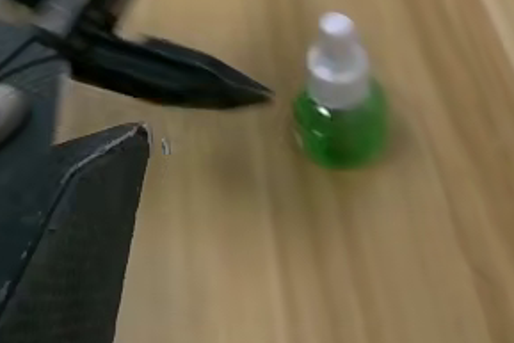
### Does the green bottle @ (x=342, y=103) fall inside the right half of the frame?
yes

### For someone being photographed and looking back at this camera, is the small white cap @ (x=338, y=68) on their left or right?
left

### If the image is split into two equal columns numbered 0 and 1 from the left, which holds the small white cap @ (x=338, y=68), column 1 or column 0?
column 1

